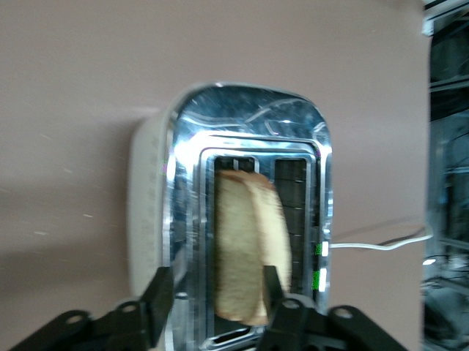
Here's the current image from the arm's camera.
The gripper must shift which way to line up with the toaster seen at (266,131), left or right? right
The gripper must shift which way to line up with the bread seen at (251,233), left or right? right
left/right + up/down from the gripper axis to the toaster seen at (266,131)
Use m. right: 0.034 metres / up: 0.088 metres
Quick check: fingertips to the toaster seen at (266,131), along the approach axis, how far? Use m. 0.059 metres
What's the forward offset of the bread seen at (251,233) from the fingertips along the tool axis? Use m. 0.037 metres
